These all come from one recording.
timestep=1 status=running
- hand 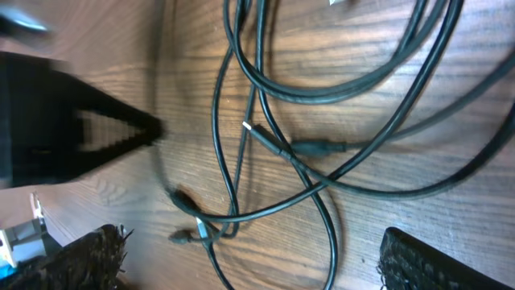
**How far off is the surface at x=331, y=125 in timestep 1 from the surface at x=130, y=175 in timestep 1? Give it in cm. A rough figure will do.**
29 cm

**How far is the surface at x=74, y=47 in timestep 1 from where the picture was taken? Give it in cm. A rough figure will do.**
36 cm

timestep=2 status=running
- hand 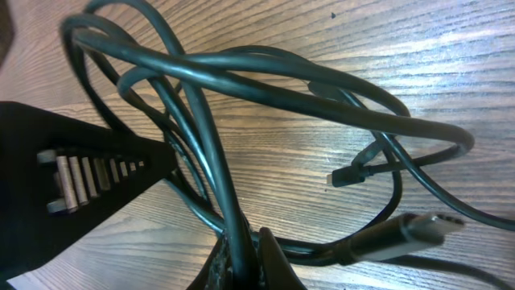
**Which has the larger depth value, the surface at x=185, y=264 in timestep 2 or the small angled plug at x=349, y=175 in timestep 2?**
The surface at x=185, y=264 in timestep 2

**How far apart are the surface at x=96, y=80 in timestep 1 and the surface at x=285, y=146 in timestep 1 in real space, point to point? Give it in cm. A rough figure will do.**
30 cm

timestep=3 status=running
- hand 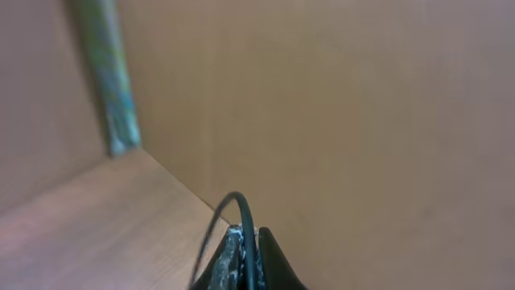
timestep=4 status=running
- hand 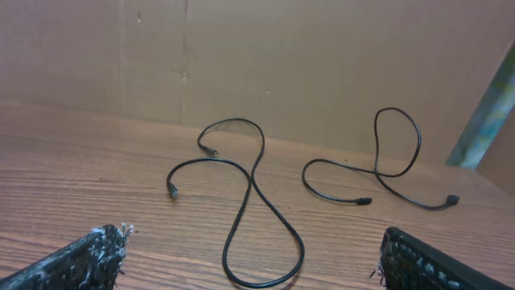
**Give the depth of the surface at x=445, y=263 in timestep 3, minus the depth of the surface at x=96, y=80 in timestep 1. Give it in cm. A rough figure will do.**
-12 cm

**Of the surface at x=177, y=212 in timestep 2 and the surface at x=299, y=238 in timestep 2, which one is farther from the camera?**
The surface at x=177, y=212 in timestep 2

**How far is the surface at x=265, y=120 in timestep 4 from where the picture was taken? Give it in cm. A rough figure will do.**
62 cm

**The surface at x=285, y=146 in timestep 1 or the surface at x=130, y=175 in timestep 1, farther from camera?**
The surface at x=130, y=175 in timestep 1

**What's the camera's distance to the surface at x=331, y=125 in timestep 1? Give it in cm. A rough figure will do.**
16 cm

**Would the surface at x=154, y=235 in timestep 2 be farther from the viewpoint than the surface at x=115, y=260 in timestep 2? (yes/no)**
No

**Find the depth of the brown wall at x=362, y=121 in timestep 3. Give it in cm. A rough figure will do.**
21 cm

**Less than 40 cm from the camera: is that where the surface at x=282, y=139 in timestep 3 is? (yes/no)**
Yes

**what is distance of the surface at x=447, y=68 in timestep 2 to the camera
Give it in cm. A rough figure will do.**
16 cm

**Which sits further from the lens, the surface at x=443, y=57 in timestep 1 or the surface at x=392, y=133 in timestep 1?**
The surface at x=392, y=133 in timestep 1

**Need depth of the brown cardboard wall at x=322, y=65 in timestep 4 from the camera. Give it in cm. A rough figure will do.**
57 cm

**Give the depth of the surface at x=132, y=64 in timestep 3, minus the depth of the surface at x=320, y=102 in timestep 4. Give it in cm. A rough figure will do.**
-18 cm

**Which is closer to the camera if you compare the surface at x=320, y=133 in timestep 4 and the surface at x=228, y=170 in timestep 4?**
The surface at x=228, y=170 in timestep 4

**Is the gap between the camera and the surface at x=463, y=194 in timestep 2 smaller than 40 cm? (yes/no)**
Yes

